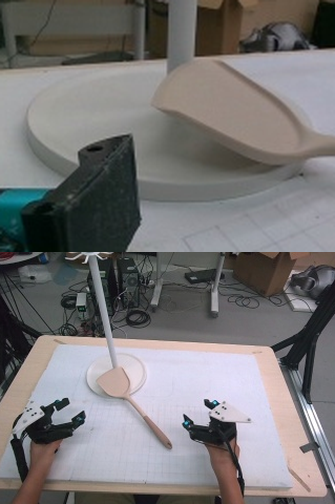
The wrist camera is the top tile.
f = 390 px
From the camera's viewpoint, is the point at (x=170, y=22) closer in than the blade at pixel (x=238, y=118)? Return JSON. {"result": false}
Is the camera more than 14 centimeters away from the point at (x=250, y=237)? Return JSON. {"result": true}
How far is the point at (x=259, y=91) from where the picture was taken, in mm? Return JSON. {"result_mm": 276}
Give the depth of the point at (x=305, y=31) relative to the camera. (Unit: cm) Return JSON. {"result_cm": 334.5}
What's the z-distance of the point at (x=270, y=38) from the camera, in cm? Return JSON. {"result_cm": 254.7}
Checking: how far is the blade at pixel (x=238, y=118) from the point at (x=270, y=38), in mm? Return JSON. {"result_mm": 2473}
